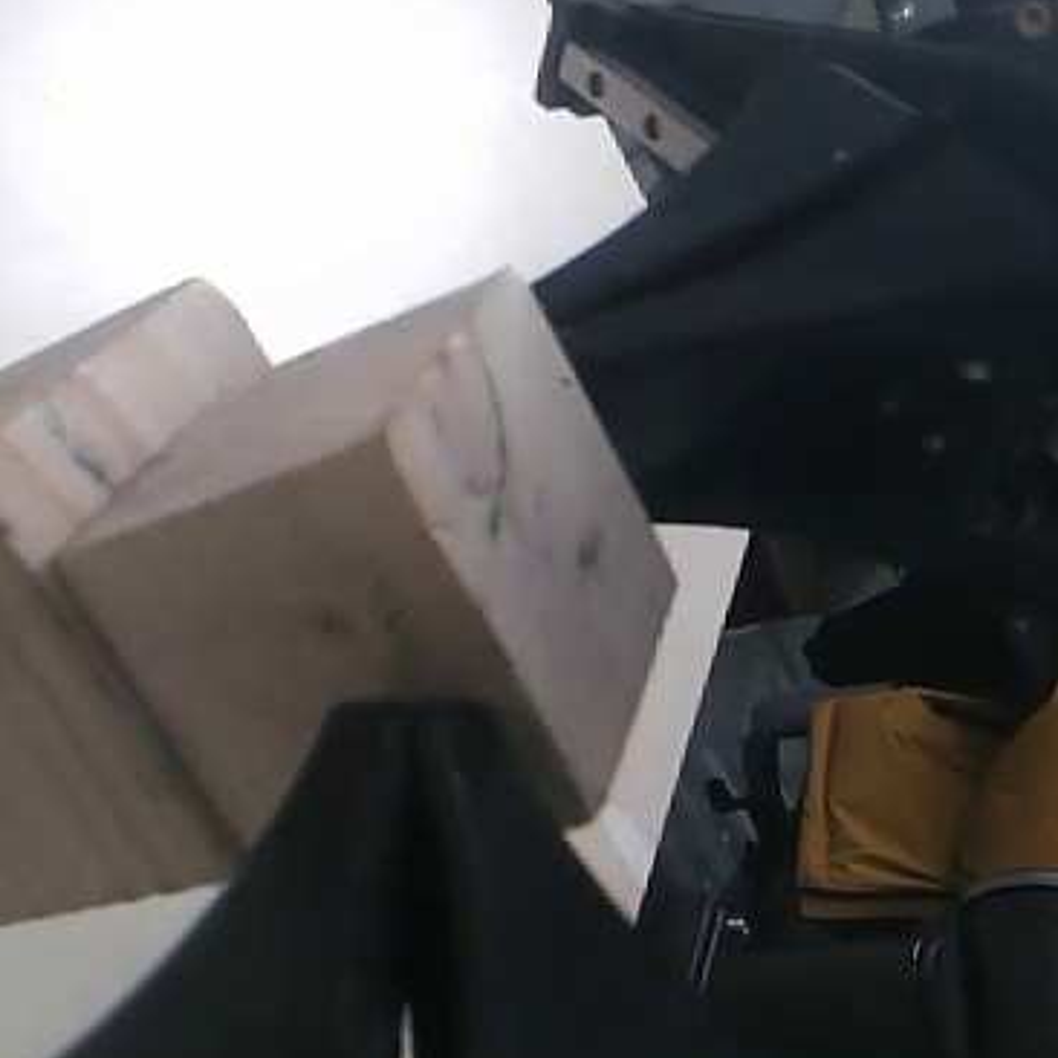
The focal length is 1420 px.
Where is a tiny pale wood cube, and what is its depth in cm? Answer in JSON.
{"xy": [409, 521], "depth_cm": 11.3}
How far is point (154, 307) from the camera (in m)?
0.159
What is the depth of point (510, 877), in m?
0.087
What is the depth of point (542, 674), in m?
0.120
